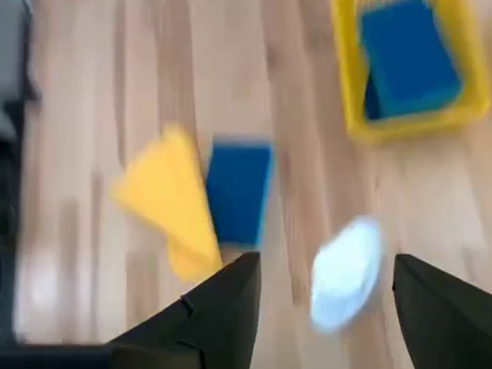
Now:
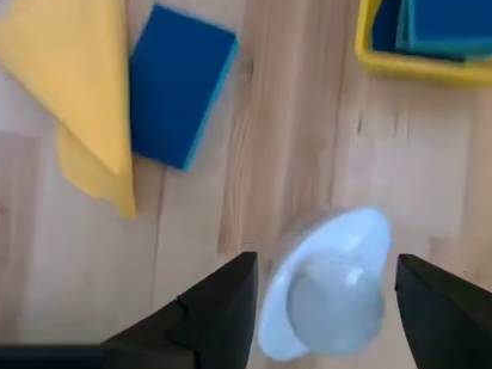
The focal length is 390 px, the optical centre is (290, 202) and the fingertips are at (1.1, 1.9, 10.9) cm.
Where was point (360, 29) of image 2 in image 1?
[347, 112]
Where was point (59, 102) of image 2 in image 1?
[166, 221]
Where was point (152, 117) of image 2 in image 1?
[227, 215]
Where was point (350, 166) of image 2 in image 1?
[378, 215]
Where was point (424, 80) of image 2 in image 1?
[418, 136]
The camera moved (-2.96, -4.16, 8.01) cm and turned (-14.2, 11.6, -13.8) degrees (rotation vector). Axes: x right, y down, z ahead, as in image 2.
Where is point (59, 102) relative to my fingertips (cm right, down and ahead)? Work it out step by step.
Same point in image 1: (166, 221)
Lens distortion: small, but the parallax is too slight for a reliable depth
Depth ≈ 26.1 cm
Right of the camera ≈ -15.6 cm
Down from the camera ≈ -6.8 cm
Offset = (right, down, depth) - fingertips = (-15.6, -6.8, 26.1) - (1.1, 1.9, 10.9) = (-16.7, -8.7, 15.2) cm
Between the fingers? no
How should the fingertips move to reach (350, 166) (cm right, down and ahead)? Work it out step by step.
Same point in image 1: (378, 215)
Lens distortion: small
Corrected for the turn = (378, 215) rotated by (14.2, -11.6, 13.8) degrees = (305, 130)
Parallax in x = 305 - 350 = -45 px
Pixels from centre = 305 - 290 = 15 px
Depth = (focal length * move right - pixels from centre * move ahead) / parallax = (390 * (-2.96) - 15 * 8.01) / (-45) = (-1154.4 - 120.15) / (-45) = -1274.55 / (-45) = 28.3 cm
Right of the camera = (x - centre x) * depth / focal length = (350 - 290) * 28.3 / 390 = 4.4 cm
Down from the camera = (y - centre y) * depth / focal length = (166 - 202) * 28.3 / 390 = -2.6 cm
Offset = (right, down, depth) - fingertips = (4.4, -2.6, 28.3) - (1.1, 1.9, 10.9) = (3.3, -4.5, 17.4) cm
Between the fingers? no
